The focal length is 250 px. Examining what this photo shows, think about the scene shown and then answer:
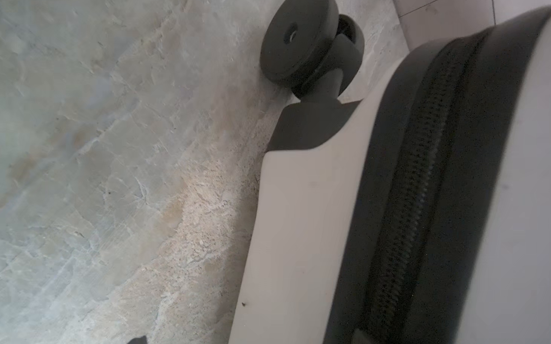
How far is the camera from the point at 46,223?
11.1cm

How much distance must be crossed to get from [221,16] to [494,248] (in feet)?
0.60

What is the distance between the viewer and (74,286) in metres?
0.12

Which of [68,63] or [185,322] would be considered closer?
[68,63]

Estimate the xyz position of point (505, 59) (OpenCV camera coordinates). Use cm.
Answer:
(6.3, -2.8, 8.2)

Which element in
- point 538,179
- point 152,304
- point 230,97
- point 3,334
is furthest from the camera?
point 230,97

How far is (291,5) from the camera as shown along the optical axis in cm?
18.7

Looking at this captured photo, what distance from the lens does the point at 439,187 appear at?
8.3cm

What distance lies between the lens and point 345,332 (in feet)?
0.30

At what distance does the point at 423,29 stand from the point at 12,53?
17.45 inches

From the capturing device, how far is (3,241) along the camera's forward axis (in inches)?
3.93

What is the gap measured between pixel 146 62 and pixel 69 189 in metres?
0.08

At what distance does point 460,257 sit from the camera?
0.07m

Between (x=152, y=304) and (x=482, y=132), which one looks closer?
(x=482, y=132)

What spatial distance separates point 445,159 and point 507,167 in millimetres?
14

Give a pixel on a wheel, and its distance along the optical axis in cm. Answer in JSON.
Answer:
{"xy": [297, 39], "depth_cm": 17.7}

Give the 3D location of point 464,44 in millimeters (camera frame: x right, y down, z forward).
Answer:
(59, -37, 93)

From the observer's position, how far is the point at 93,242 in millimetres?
124
